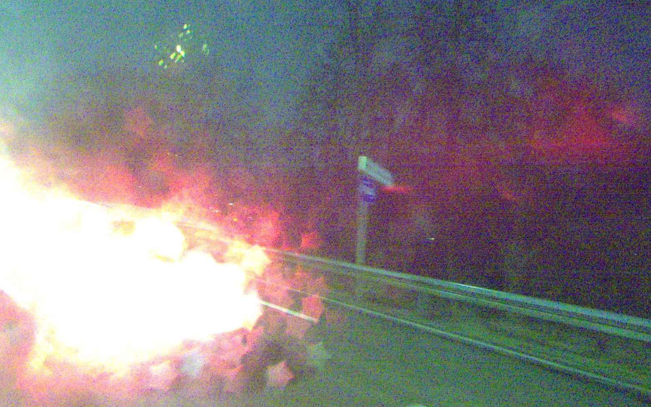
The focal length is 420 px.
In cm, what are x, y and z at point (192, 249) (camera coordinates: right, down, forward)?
(-154, 52, 474)

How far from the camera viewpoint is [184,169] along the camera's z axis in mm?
21552

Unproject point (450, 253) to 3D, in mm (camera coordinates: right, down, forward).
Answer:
(8132, 3144, 27539)

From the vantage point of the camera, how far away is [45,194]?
39962 millimetres

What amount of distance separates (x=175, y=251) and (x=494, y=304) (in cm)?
565

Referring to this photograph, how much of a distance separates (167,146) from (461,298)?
1834 centimetres

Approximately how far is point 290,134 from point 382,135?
15527mm

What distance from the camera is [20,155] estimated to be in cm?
5302

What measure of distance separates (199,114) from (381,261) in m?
13.2

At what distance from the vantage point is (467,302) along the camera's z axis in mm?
7676

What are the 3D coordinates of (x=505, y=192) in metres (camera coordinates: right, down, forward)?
(8.14, -0.44, 19.37)

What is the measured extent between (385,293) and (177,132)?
14.0 meters

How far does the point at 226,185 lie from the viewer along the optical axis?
22.9 m

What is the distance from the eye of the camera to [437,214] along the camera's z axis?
68.8ft

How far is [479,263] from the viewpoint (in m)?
38.4

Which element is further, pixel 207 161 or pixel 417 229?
pixel 207 161

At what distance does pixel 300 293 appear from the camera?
9.68 m

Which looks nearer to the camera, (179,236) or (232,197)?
(179,236)

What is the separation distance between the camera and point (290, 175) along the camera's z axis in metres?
25.7

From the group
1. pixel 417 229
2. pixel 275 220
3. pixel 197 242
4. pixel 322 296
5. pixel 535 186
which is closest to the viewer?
pixel 197 242

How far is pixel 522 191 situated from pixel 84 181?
118 feet

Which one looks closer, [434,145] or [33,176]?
[434,145]

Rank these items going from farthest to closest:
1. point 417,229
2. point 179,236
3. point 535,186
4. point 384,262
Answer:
point 535,186 → point 417,229 → point 384,262 → point 179,236
